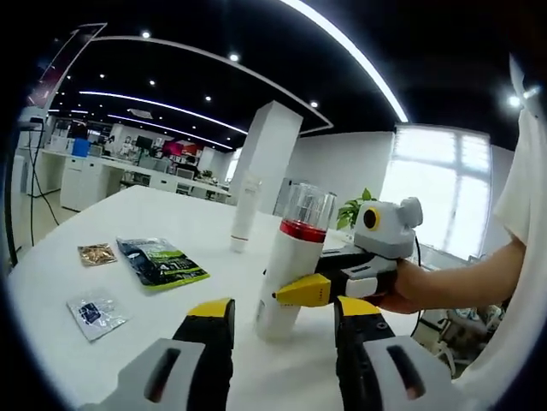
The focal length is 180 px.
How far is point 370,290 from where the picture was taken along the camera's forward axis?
0.146 m

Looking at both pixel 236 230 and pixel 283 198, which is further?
pixel 283 198

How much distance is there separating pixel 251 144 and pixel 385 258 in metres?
3.138

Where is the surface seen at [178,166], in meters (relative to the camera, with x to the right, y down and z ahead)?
(-2.315, -1.111, 3.482)

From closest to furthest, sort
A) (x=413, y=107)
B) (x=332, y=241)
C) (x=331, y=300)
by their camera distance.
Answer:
1. (x=331, y=300)
2. (x=332, y=241)
3. (x=413, y=107)

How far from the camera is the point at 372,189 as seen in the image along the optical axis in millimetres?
2484

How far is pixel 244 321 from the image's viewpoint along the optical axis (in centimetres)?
18.0

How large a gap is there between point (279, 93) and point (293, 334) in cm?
337.6

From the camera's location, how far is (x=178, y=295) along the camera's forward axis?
17.7 cm

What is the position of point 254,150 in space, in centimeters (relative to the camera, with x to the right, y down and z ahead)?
(-44.3, -108.2, 282.2)

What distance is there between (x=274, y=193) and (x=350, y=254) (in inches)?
118.18

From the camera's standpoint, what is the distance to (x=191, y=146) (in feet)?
16.190

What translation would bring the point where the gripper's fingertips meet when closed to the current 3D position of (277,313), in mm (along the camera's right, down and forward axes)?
(-1, 42, 30)

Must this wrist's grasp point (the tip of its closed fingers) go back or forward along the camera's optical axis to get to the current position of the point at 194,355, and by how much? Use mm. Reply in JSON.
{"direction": "back", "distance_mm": 76}

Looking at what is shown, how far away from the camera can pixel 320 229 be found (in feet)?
0.496

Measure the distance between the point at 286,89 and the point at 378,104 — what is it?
146.0 cm

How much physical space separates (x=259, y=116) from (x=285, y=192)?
172.7cm

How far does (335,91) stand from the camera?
2.190 metres

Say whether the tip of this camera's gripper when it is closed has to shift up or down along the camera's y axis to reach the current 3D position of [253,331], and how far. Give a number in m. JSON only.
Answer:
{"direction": "down", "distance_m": 0.076}

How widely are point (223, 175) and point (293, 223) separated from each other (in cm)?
522.1

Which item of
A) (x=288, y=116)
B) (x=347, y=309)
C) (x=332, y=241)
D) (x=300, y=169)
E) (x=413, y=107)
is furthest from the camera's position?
(x=300, y=169)

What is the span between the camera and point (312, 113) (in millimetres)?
3021

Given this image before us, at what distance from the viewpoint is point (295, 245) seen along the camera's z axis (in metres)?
0.146

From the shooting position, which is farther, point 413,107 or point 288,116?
point 288,116

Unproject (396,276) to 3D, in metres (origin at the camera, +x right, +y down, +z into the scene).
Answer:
(0.125, 0.066, 0.159)

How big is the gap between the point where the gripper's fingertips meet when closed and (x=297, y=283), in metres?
0.027
